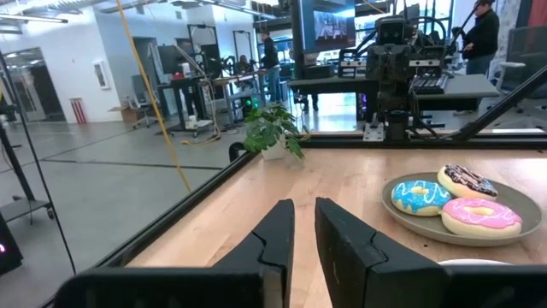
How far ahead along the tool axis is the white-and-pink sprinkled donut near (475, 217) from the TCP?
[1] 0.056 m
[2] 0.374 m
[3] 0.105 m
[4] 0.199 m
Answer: 4
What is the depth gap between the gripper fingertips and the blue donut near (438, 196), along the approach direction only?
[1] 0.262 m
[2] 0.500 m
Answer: 1
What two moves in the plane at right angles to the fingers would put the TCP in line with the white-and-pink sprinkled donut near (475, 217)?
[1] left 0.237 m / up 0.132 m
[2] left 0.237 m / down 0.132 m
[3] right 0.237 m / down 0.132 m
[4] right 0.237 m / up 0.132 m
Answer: 3
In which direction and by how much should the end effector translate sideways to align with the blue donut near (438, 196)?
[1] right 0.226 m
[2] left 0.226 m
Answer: 1
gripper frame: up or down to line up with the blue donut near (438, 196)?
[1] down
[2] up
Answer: 1
